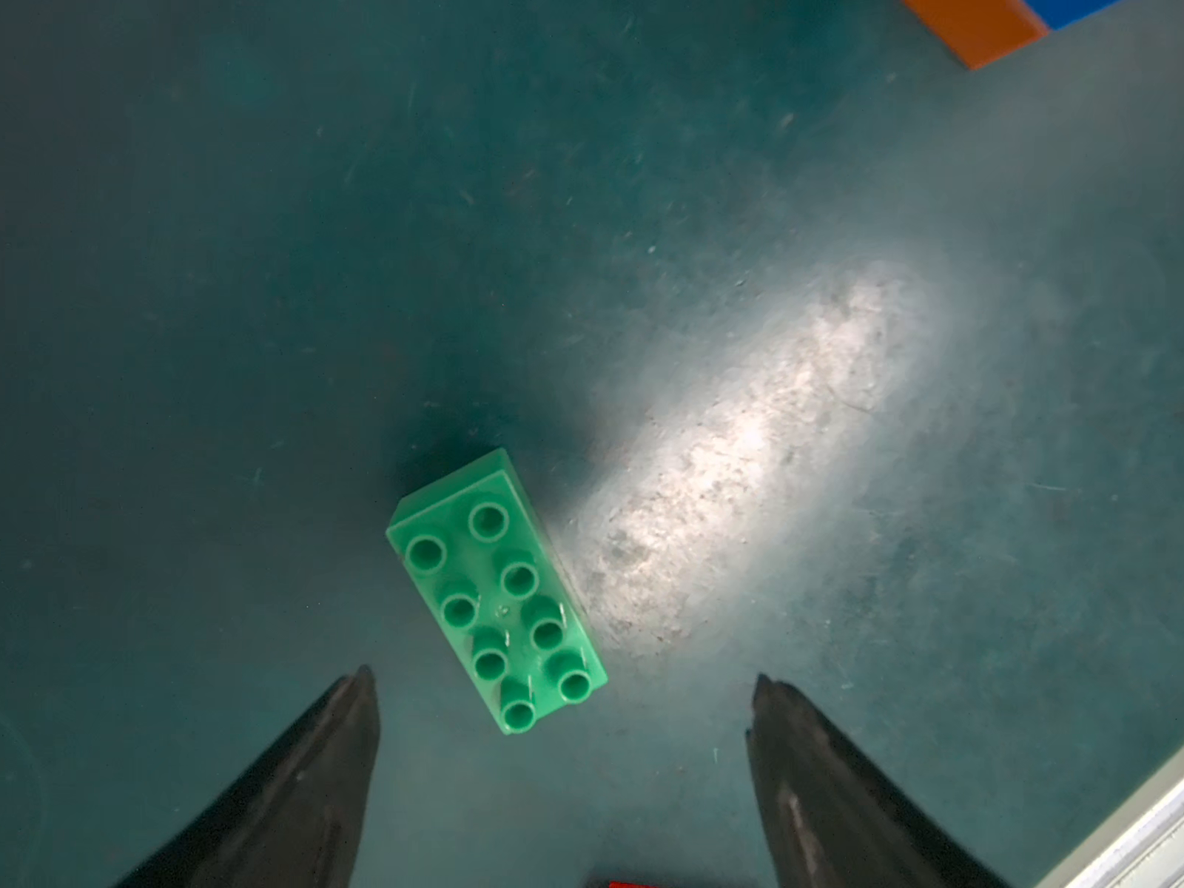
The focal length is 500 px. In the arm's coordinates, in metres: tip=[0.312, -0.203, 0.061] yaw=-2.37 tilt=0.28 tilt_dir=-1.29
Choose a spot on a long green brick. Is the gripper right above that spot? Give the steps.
Long green brick: at (498, 592)
Going straight down, the gripper lands at: (552, 628)
Offset right in the image ≈ -0.013 m
Offset up in the image ≈ 0.008 m
Image right, in the arm's axes = (cos(yaw), sin(yaw)) = (cos(-2.37), sin(-2.37)) = (-0.717, -0.697)
Image up, in the arm's axes = (-sin(yaw), cos(yaw)) = (0.697, -0.717)
Move = offset right · image right + offset up · image up = -0.013 · (-0.717, -0.697) + 0.008 · (0.697, -0.717) = (0.015, 0.003) m
New position = tip + move = (0.312, -0.203) + (0.015, 0.003) = (0.327, -0.200) m
Distance to move = √(0.015² + 0.003²) = 0.015 m
Lined up (within 0.02 m)? 0.015 < 0.02, so yes
